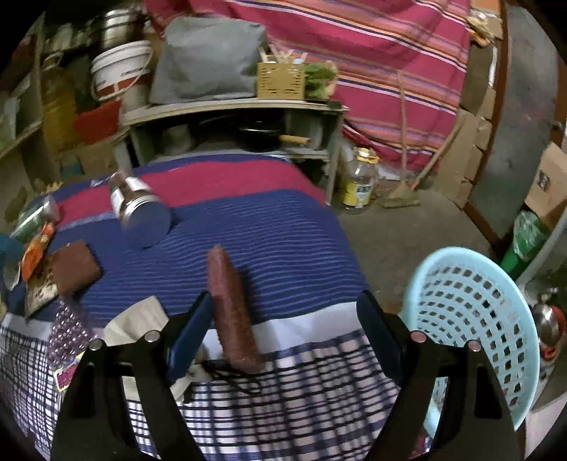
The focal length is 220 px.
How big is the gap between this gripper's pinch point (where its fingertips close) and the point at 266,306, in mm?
49

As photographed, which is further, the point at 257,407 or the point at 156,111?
the point at 156,111

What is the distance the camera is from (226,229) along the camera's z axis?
0.233m

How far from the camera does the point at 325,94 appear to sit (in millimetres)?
715

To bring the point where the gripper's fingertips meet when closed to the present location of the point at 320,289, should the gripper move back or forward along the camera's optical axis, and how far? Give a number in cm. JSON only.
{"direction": "forward", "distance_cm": 5.1}

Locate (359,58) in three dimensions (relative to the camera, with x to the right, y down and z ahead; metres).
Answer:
(0.376, -0.869, 0.783)

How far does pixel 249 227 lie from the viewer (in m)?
0.236

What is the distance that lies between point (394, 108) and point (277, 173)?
1096mm

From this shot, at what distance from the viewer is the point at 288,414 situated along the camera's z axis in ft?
0.345

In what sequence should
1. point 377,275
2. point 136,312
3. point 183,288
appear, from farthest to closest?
point 377,275 → point 183,288 → point 136,312

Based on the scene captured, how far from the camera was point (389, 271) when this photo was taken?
0.836m

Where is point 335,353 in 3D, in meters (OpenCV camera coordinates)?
(0.036, 0.086, 0.136)

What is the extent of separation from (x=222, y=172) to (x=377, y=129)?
108.1 cm

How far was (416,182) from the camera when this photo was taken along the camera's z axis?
1.219 meters

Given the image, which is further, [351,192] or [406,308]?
[351,192]

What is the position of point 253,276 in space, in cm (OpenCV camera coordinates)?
(-2.7, 3.8, 19.2)

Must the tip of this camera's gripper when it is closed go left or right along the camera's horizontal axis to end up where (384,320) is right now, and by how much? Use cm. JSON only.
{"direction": "right", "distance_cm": 4.1}

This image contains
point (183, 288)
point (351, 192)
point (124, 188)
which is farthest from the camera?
point (351, 192)

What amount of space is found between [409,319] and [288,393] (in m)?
0.104

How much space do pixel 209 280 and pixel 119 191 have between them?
0.629 ft

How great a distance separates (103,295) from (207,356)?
0.444ft

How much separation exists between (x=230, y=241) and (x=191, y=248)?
43 mm

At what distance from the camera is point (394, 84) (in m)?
0.891

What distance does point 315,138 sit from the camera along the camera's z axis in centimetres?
72.1

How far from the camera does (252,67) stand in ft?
1.839

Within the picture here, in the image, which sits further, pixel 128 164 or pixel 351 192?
pixel 351 192

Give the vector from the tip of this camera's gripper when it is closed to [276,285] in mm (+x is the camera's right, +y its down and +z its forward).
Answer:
(-8, 9, 55)
